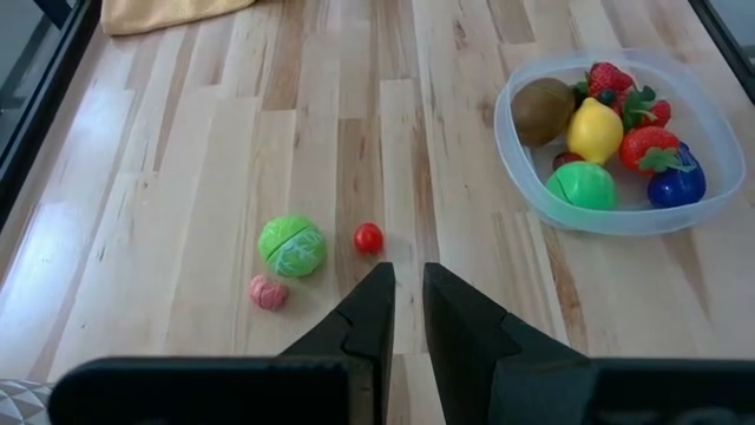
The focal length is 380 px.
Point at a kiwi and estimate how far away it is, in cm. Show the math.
Position in the image: (542, 108)
Opposite edges: (543, 78), (543, 145)
Span in pixels = 145 − 78 = 67 px
Actual span ≈ 5.8 cm
Depth = focal length × actual span / span in pixels = 380 × 5.8 / 67 = 32.9 cm
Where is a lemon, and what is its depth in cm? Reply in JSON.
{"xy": [596, 131], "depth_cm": 30.5}
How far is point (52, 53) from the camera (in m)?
0.43
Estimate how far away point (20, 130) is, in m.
0.39
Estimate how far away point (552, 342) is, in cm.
6.4
